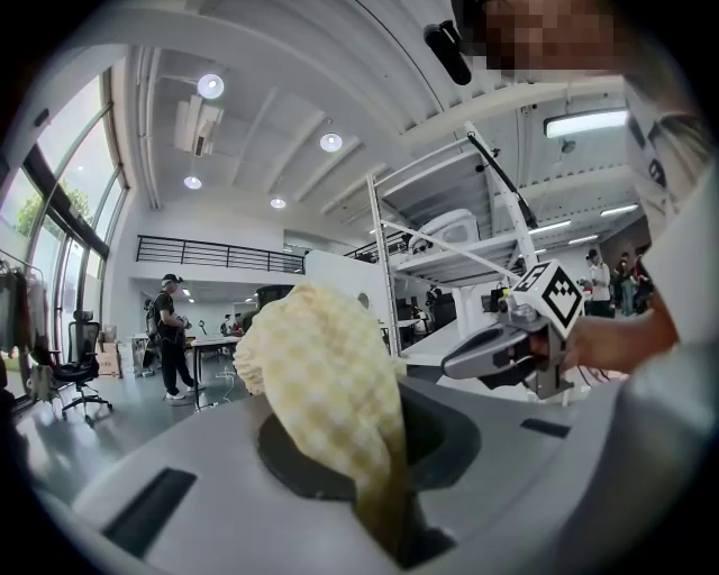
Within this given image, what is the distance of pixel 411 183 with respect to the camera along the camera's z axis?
2.574ft

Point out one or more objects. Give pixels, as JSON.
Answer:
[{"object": "fabric", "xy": [327, 383]}]

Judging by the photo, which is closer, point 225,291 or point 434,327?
point 434,327

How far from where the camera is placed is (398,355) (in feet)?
2.445

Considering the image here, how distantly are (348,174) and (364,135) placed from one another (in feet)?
18.329

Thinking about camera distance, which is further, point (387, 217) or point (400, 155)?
point (387, 217)

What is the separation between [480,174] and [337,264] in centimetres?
516.7

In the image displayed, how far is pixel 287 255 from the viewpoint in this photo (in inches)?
255.79

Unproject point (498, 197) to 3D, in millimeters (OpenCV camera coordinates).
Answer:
(2397, -1597, 2277)

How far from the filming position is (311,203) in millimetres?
7301

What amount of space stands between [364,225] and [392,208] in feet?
27.046

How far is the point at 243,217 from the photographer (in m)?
5.344

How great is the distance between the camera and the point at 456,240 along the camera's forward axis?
0.731 metres

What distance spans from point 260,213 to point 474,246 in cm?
742.6

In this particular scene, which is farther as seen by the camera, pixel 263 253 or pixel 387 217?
pixel 387 217

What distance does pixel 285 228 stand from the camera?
663.0 centimetres

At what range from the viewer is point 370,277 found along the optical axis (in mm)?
4857

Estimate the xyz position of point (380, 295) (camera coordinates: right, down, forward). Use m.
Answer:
(0.521, 0.218, 4.607)
